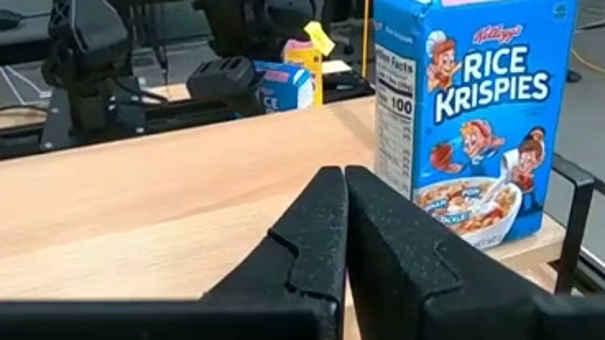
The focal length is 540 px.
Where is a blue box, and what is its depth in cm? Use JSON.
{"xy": [472, 27], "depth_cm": 20.8}
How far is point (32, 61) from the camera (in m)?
0.988
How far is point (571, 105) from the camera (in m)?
2.773
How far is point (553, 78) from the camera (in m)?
0.230
